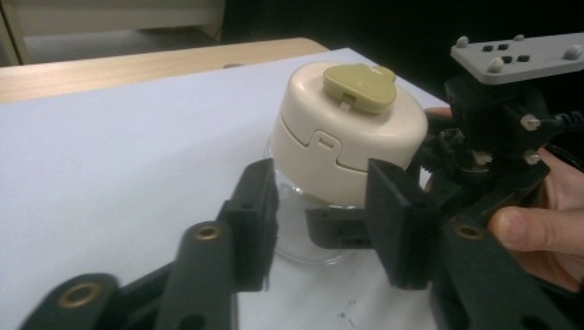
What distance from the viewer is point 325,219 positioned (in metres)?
0.138

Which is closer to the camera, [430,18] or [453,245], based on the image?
[453,245]

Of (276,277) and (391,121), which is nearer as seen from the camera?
(391,121)

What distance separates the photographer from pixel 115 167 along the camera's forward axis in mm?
229

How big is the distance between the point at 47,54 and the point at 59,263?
5.668ft

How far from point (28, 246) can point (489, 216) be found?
9.74 inches

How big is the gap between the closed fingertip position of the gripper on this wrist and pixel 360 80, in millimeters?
64

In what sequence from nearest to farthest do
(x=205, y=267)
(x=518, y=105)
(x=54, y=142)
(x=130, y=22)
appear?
(x=205, y=267) → (x=518, y=105) → (x=54, y=142) → (x=130, y=22)

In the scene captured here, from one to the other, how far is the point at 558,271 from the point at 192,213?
22.8 cm

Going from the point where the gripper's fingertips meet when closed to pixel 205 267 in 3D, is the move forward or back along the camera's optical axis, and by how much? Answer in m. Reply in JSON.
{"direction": "back", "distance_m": 0.052}

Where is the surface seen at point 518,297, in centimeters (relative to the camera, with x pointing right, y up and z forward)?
(3.9, -2.3, 5.1)

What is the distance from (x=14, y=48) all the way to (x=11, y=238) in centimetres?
129.5

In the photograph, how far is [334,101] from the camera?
5.68 inches

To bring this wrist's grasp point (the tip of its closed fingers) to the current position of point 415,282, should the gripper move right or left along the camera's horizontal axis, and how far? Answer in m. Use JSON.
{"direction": "right", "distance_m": 0.023}

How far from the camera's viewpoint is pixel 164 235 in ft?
0.647

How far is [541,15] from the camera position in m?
0.505

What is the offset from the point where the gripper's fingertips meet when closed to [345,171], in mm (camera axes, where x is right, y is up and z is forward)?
(16, 5, 32)

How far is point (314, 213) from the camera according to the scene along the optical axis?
14.6cm

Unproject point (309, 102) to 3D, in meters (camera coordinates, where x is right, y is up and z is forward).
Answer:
(0.008, 0.030, 0.144)

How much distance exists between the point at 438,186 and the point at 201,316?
14.5cm

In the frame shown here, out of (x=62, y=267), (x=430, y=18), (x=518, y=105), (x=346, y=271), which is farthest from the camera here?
(x=430, y=18)

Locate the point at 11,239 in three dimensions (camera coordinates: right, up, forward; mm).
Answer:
(-162, -43, 172)

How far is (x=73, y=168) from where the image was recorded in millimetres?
218

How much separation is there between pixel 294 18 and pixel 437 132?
3.306ft

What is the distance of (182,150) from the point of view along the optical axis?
261 millimetres

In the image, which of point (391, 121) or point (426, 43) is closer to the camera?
point (391, 121)

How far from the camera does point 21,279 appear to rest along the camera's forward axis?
0.158m
